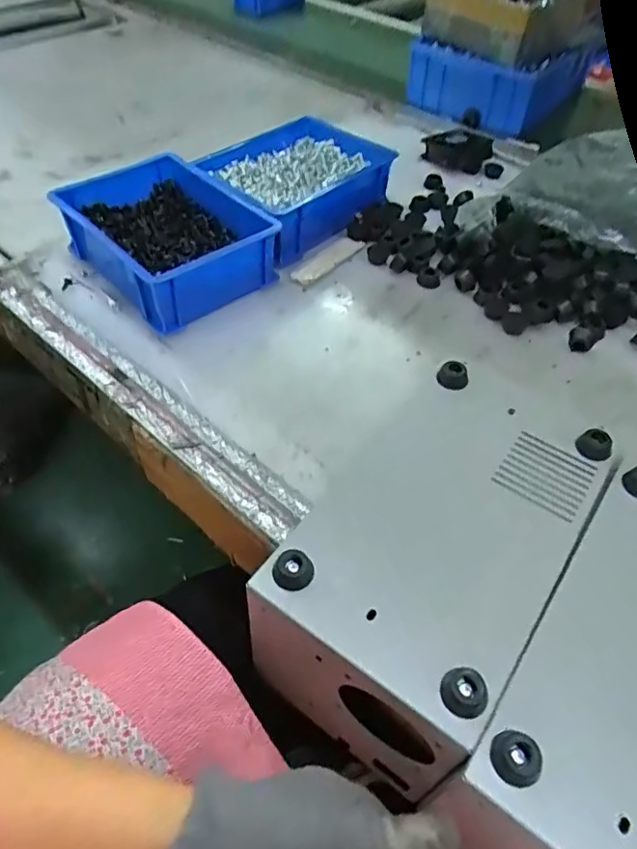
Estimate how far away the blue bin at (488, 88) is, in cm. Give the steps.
Edges: (406, 78), (581, 87)
True size ~ 27.3 cm
Apparent size = sqrt((581 - 406)**2 + (87 - 78)**2) = 175 px
Focal length ~ 570 px
Distance from the camera = focal length * true size / apparent size = 570 * 27.3 / 175 = 88.9 cm
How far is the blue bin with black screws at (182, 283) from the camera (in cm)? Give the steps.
Edges: (114, 287), (265, 212)
True size ~ 17.0 cm
Apparent size = sqrt((265 - 114)**2 + (287 - 212)**2) = 169 px
Distance from the camera = focal length * true size / apparent size = 570 * 17.0 / 169 = 57.3 cm
